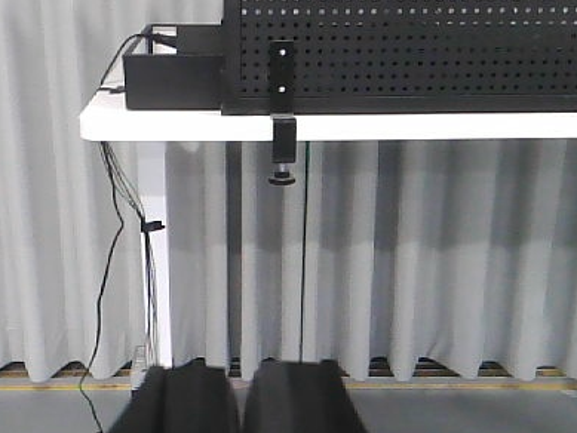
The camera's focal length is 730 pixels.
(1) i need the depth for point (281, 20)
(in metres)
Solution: 0.91
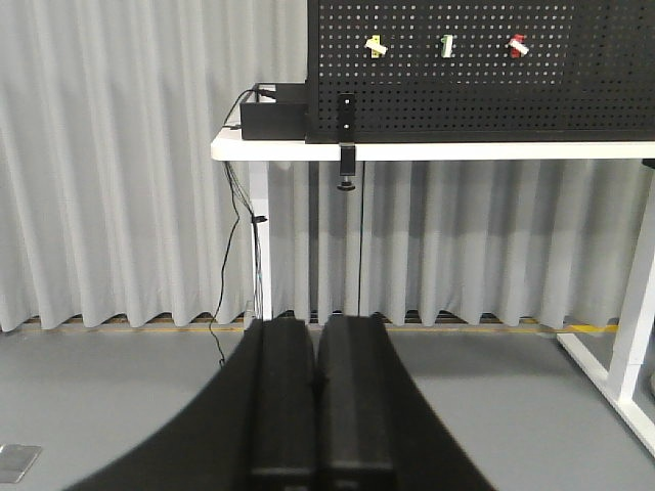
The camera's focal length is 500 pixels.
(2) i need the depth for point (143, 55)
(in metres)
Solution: 1.57
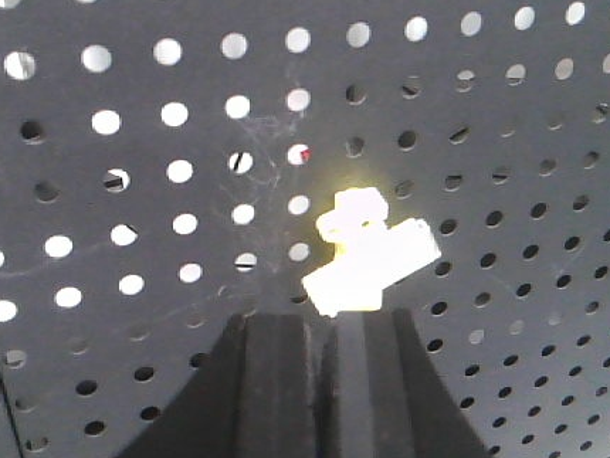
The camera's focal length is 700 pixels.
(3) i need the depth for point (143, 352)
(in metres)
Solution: 0.21
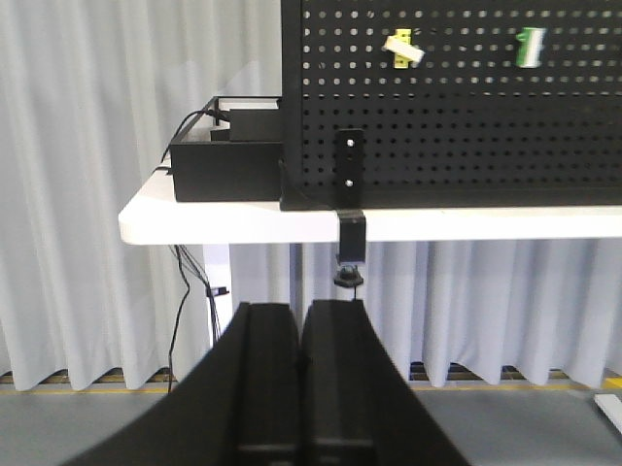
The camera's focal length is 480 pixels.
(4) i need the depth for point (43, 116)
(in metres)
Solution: 1.23
